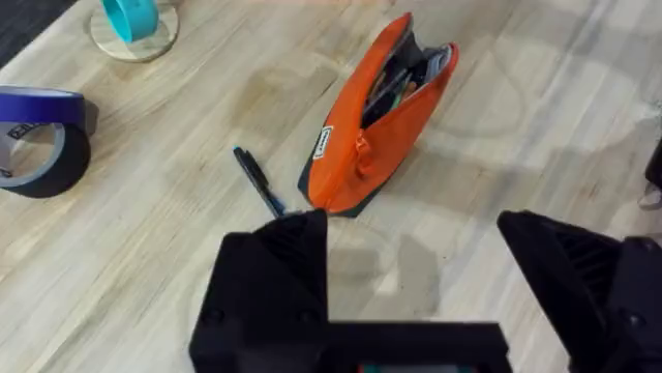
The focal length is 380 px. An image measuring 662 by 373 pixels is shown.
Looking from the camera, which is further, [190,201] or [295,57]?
[295,57]

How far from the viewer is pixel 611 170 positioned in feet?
1.524

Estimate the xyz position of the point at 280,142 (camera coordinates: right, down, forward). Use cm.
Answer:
(-5.5, -5.6, 44.0)

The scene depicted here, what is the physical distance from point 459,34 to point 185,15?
35.3 centimetres

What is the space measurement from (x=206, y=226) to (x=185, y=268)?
0.049 meters

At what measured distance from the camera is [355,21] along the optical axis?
488 millimetres

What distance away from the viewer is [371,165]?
371 mm

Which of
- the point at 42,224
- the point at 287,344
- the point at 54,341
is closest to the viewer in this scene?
the point at 287,344

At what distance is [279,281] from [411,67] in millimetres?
385

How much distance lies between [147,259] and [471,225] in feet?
1.175

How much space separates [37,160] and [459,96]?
0.496 meters

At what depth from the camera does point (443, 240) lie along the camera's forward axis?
0.426 meters

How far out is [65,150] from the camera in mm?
375

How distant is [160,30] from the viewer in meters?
0.454

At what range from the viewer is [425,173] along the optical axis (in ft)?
1.458

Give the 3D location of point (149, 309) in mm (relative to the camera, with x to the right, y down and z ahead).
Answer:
(-183, 121, 385)

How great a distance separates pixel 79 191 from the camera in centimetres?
40.9

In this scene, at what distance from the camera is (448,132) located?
1.509ft

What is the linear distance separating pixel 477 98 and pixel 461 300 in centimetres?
24.7

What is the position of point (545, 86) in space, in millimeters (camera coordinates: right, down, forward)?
(281, -134, 487)

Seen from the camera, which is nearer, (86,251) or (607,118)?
(86,251)

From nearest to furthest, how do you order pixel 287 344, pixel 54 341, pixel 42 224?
1. pixel 287 344
2. pixel 54 341
3. pixel 42 224
